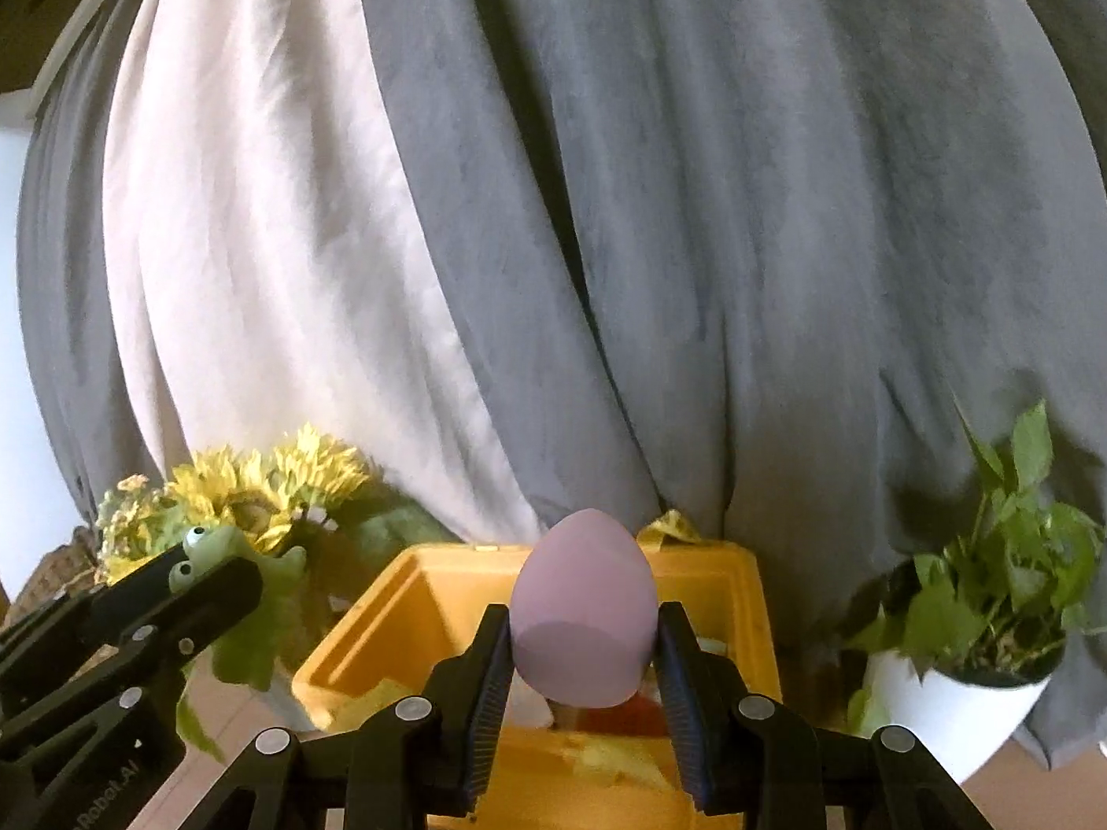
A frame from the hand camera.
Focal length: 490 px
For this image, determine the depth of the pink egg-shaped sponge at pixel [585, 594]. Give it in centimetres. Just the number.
10.1
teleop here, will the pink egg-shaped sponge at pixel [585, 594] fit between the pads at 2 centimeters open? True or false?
false
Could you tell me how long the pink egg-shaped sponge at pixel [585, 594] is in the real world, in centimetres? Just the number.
4.8
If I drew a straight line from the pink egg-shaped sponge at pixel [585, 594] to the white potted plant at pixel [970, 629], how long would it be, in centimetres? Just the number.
19.9
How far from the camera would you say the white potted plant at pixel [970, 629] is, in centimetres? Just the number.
16.7
